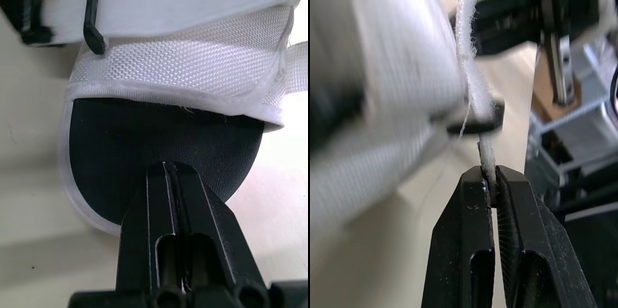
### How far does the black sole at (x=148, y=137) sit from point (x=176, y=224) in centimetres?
A string stretched from point (x=176, y=224) to the black sole at (x=148, y=137) would measure 4.8 centimetres.

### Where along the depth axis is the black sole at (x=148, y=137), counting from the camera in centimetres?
The z-distance from the camera to the black sole at (x=148, y=137) is 10.5 centimetres.

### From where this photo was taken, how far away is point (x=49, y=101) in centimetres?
The distance from the camera to point (x=49, y=101) is 11.3 centimetres.

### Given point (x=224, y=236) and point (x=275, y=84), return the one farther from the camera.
Of point (x=224, y=236) and point (x=275, y=84), the one sitting further away is point (x=275, y=84).

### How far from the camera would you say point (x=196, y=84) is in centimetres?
The camera depth at point (x=196, y=84) is 9.4 centimetres.

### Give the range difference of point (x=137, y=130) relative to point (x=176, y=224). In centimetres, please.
Along the optical axis, point (x=137, y=130) is offset behind point (x=176, y=224) by 3.9 centimetres.

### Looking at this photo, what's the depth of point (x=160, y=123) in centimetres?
The distance from the camera to point (x=160, y=123) is 10.7 centimetres.

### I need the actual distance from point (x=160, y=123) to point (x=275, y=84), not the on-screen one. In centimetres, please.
Point (x=275, y=84) lies at a distance from point (x=160, y=123) of about 5.2 centimetres.

